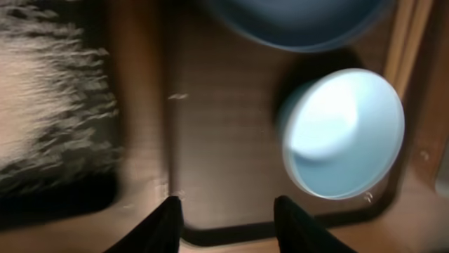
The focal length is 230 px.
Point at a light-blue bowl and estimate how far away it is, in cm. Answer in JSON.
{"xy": [340, 123], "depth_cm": 25.8}
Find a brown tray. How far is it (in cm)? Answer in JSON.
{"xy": [233, 76], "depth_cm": 21.3}
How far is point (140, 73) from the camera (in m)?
0.193
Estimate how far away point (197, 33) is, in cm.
19.6
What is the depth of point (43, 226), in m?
0.200
